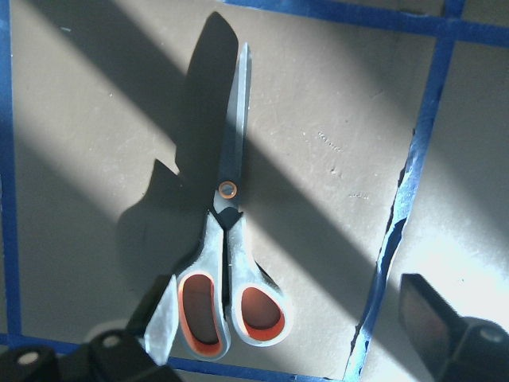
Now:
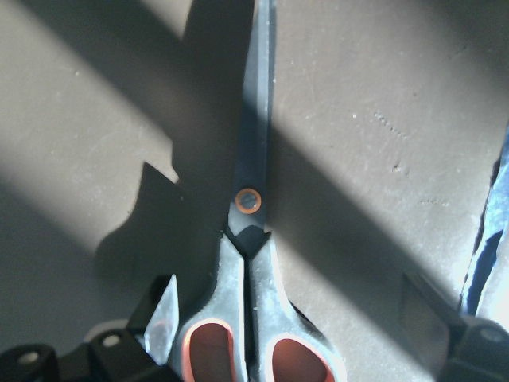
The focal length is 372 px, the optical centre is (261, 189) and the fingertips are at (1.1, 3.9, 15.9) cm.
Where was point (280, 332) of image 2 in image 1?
[247, 282]
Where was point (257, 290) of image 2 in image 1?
[231, 252]
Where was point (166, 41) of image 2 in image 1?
[175, 76]
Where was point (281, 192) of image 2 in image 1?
[251, 185]
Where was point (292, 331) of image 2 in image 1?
[255, 282]
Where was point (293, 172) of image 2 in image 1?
[261, 171]
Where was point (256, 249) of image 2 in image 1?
[232, 224]
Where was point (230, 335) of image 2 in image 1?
[212, 283]
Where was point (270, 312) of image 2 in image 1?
[240, 268]
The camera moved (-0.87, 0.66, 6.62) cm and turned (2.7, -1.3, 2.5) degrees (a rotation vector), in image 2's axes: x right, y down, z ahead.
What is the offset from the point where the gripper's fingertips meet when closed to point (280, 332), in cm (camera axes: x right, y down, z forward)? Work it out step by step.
Match in image 1: (247, 282)
Lens distortion: small
Corrected for the turn = (247, 282) rotated by (-2.7, 1.3, -2.5) degrees = (260, 301)
Shift in y = 301 - 332 = -31 px
Pixels from centre = 301 - 189 = 112 px
Depth = (focal length * move down - pixels from centre * move ahead) / shift = (372 * 0.66 - 112 * 6.62) / (-31) = (245.52 - 741.44) / (-31) = -495.92 / (-31) = 16.0 cm
Right of the camera = (x - centre x) * depth / focal length = (280 - 261) * 16.0 / 372 = 0.8 cm
Down from the camera = (y - centre y) * depth / focal length = (332 - 189) * 16.0 / 372 = 6.2 cm
Offset = (right, down, depth) - fingertips = (0.8, 6.2, 16.0) - (1.1, 3.9, 15.9) = (-0.3, 2.3, 0.1) cm
Between the fingers? no
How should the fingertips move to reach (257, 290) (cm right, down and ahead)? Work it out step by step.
Match in image 1: (231, 252)
Lens distortion: small
Corrected for the turn = (231, 252) rotated by (-2.7, 1.3, -2.5) degrees = (242, 271)
Shift in y = 271 - 290 = -19 px
Pixels from centre = 271 - 189 = 82 px
Depth = (focal length * move down - pixels from centre * move ahead) / shift = (372 * 0.66 - 82 * 6.62) / (-19) = (245.52 - 542.84) / (-19) = -297.32 / (-19) = 15.6 cm
Right of the camera = (x - centre x) * depth / focal length = (257 - 261) * 15.6 / 372 = -0.2 cm
Down from the camera = (y - centre y) * depth / focal length = (290 - 189) * 15.6 / 372 = 4.2 cm
Offset = (right, down, depth) - fingertips = (-0.2, 4.2, 15.6) - (1.1, 3.9, 15.9) = (-1.3, 0.3, -0.3) cm
Between the fingers? yes
